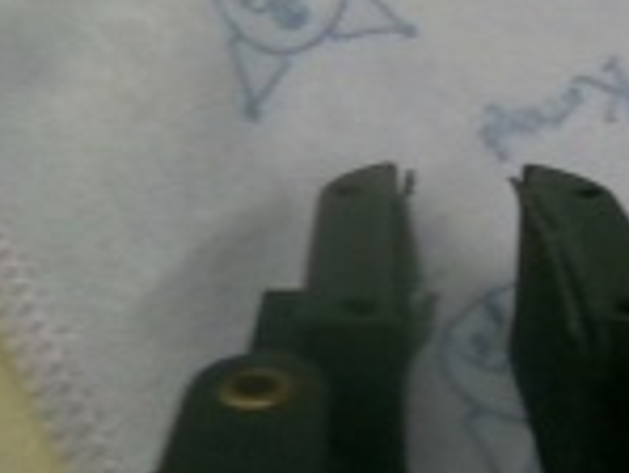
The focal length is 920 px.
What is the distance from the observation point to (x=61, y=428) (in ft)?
0.326

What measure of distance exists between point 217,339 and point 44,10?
52 mm

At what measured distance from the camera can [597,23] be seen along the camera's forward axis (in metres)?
0.142

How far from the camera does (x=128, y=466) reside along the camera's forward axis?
90mm

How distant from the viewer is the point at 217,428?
6.8 cm

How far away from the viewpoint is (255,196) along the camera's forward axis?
0.365 ft

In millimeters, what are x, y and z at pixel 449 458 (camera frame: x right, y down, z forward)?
(14, 23, 97)

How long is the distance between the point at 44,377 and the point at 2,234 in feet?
0.055

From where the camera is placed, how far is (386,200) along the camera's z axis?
9.7cm

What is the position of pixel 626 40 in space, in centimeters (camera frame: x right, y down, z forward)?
(5.0, -3.1, 14.1)

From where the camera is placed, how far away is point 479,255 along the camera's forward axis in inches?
4.45

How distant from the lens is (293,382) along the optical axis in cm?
7.2

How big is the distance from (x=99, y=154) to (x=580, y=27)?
78mm

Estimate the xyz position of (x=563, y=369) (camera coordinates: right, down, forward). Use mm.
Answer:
(22, 12, 81)

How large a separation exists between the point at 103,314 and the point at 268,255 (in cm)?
2.0

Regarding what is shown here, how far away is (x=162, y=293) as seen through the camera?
0.099 m
